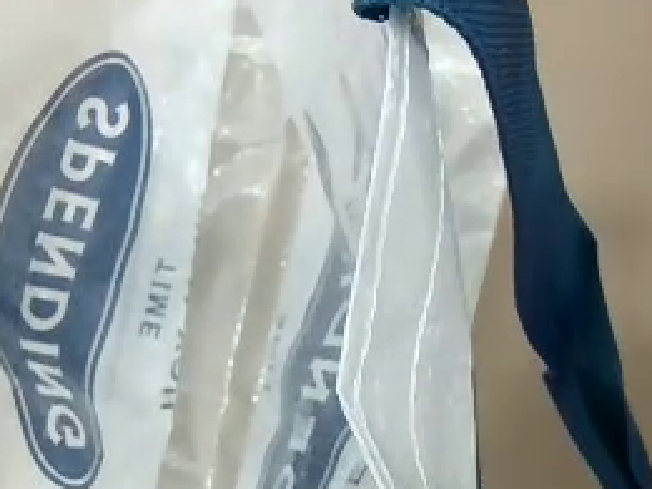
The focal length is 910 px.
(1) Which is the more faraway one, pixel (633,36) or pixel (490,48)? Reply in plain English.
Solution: My answer is pixel (633,36).
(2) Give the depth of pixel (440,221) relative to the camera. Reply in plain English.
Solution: About 12 centimeters.
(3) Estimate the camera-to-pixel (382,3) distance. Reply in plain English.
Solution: About 11 centimeters from the camera.
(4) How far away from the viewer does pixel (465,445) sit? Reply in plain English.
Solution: The camera is 12 centimeters from pixel (465,445).
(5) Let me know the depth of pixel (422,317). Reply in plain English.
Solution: Approximately 12 centimeters.
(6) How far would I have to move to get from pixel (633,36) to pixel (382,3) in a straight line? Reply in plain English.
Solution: 27 centimeters
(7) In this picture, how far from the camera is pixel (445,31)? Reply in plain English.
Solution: Roughly 12 centimeters.
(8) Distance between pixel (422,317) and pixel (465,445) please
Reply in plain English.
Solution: Around 2 centimeters.
